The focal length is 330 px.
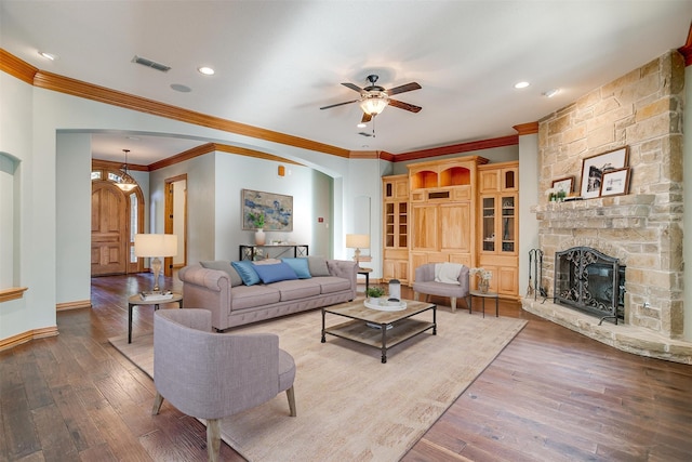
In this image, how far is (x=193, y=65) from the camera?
11.3ft

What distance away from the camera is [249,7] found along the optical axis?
254 cm

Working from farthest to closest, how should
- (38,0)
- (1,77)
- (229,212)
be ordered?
(229,212) → (1,77) → (38,0)

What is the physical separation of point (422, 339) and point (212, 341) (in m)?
2.64

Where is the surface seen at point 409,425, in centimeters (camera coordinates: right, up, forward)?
(41, -125, 211)

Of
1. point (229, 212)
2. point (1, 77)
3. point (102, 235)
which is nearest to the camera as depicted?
point (1, 77)

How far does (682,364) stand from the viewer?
3.14 metres

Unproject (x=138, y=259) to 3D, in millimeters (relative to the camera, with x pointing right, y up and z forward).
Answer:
(-5703, -774, 9031)

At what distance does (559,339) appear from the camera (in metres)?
3.81

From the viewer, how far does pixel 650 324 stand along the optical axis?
3496 millimetres

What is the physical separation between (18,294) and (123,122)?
2.27m

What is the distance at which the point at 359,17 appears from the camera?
2.65 metres

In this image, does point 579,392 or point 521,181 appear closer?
point 579,392

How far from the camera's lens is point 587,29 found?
113 inches

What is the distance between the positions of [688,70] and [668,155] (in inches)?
34.8

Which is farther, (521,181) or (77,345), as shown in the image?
(521,181)

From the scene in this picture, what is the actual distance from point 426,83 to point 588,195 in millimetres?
2570

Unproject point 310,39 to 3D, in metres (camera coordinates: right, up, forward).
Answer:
(-0.32, 1.72, 2.95)

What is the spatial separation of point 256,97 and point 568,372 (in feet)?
14.9

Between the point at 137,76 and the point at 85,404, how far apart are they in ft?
10.8

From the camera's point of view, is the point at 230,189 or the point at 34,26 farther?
the point at 230,189

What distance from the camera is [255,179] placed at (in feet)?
23.9

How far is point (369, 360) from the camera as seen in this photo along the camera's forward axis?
3139 millimetres
